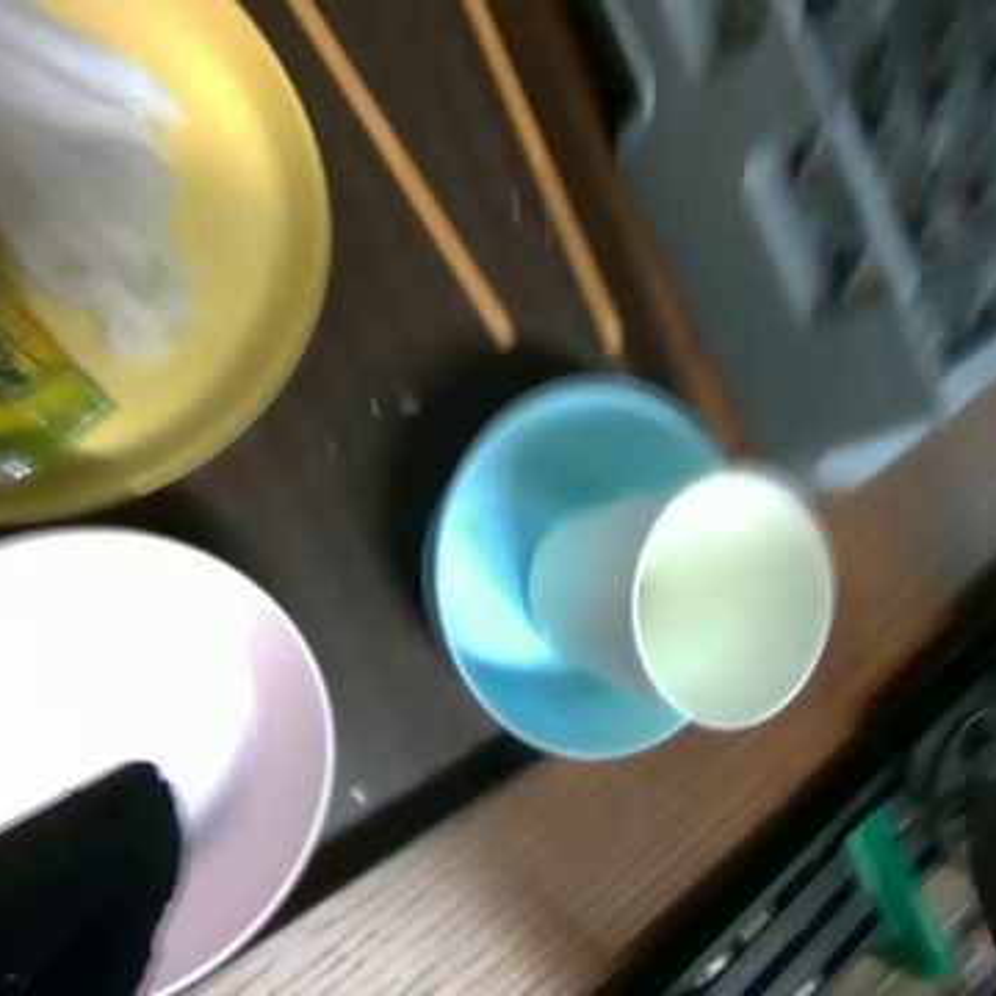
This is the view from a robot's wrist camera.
- Which side of the plate seen at column 84, row 651 are the jaws on in the picture, left or right?
= right
- Gripper fingertips to the light blue bowl seen at column 596, row 441, straight line: at most 0.6 metres? Reply YES or NO.
= YES.
- If the white cup were picked up and set down at the plate seen at column 84, row 651, which way would it have moved across the image: left or right?
= left
